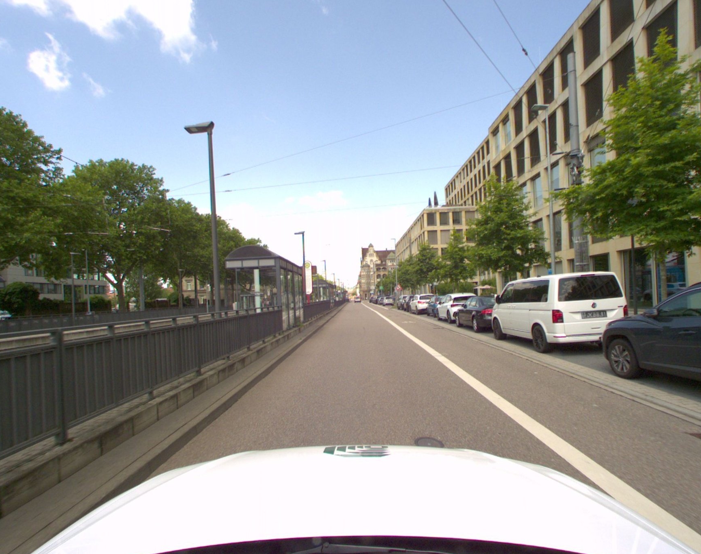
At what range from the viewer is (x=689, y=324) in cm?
551

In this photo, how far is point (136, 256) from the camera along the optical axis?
41.3 m

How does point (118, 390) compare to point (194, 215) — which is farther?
point (194, 215)

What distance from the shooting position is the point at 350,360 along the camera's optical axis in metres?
9.61

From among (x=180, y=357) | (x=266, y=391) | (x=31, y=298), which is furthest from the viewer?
(x=31, y=298)

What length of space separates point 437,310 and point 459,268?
1315 centimetres

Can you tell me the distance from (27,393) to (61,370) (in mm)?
321

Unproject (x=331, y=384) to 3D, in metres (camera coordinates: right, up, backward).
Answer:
(-0.34, -1.90, -6.99)

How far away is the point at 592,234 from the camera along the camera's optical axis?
41.5 feet

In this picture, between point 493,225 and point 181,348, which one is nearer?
point 181,348

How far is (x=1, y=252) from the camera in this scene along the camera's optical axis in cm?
2746

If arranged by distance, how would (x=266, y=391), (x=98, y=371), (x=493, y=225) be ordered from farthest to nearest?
(x=493, y=225) > (x=266, y=391) > (x=98, y=371)

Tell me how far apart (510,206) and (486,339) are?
41.0ft

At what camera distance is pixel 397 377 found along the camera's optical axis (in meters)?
7.47

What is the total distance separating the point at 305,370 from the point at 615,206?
10515mm

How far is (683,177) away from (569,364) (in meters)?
7.01

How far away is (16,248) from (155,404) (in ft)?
115

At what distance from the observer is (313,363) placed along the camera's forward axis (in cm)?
926

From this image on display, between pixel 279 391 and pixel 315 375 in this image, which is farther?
pixel 315 375

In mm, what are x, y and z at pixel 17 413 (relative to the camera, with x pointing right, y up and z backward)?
(-2450, -993, -2854)

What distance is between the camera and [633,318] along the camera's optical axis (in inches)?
266

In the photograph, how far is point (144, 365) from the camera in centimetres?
467

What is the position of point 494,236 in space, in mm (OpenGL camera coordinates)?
(8754, 2418, -24101)
